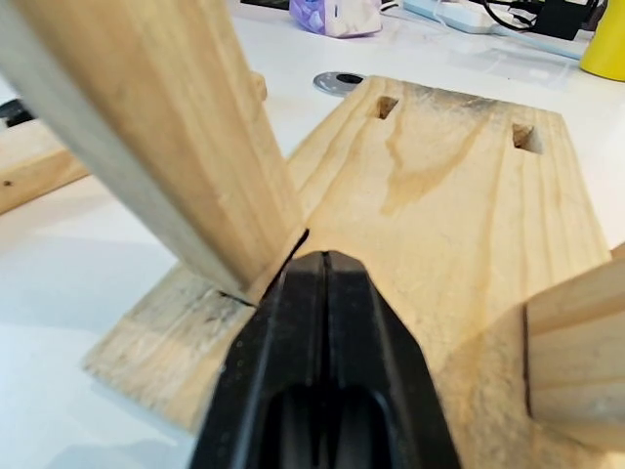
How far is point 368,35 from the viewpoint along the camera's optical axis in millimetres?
432

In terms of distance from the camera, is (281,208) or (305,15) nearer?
(281,208)

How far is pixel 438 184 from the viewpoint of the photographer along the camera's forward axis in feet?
0.441

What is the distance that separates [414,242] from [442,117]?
10.7 centimetres

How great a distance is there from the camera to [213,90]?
68 millimetres

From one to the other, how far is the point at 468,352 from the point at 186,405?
0.076 m

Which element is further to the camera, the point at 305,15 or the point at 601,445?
the point at 305,15

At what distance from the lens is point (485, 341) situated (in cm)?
8.6

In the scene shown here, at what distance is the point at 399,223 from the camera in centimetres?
11.7

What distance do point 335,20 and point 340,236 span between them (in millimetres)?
426

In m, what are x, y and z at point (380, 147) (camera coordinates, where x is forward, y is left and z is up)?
(0.153, -0.033, 0.052)

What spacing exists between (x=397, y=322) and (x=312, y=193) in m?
0.075

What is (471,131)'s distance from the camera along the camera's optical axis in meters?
0.168

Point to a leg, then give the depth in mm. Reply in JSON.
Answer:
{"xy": [165, 138], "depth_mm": 63}

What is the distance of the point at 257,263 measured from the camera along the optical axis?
0.088 metres

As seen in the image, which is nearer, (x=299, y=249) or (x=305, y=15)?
(x=299, y=249)

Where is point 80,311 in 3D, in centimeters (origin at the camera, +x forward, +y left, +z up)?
(11.1, 8.8, -2.3)

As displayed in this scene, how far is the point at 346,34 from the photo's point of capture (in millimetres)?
417
